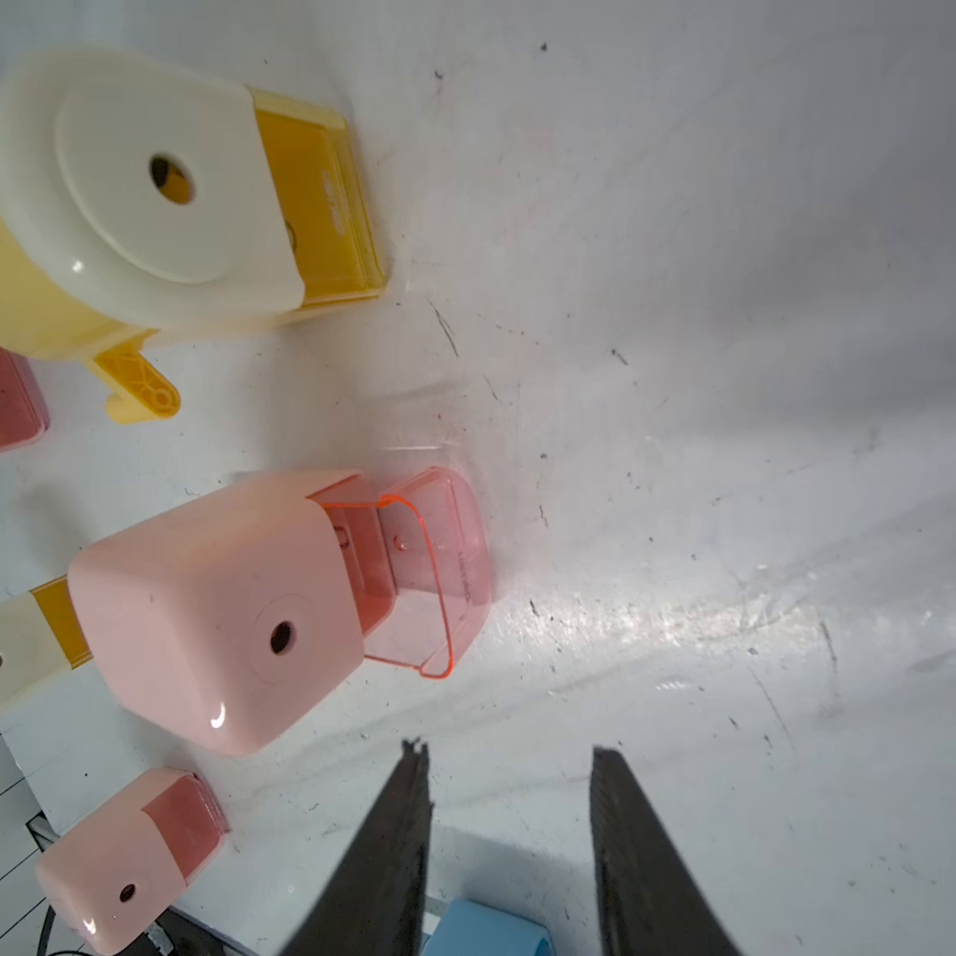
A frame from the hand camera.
Query: How big is the sideways gap from the hand to the pink pencil sharpener at (112, 874), and which way in inches?
Result: 9.1 to the left
Query: Tell me the distance from the camera to the pink pencil sharpener at (112, 874). (in inches) Number only.
Result: 12.1
Query: How much higher or lower than the tool line is the pink pencil sharpener at (112, 874), as seen by the wrist camera in inches?
Result: 9.5 down
